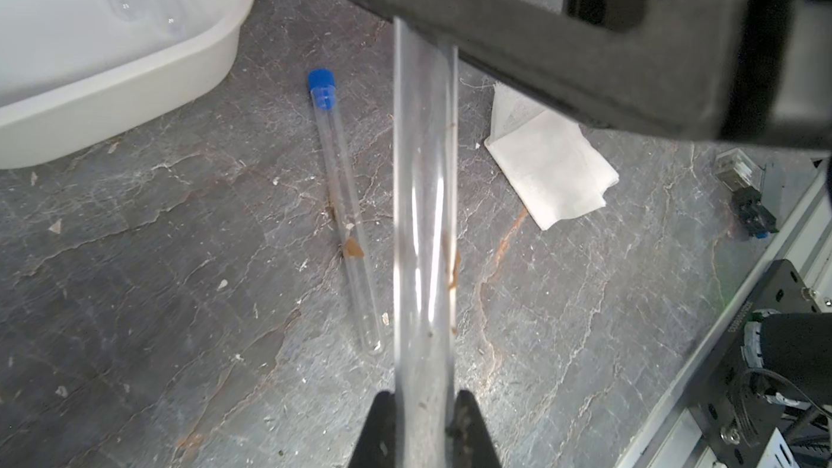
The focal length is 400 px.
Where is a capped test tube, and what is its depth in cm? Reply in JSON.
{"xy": [424, 216], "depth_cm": 9.3}
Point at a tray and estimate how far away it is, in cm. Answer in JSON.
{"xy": [32, 121], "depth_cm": 14.2}
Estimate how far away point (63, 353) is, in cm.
17.2
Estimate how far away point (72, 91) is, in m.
0.143
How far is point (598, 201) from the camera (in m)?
0.286
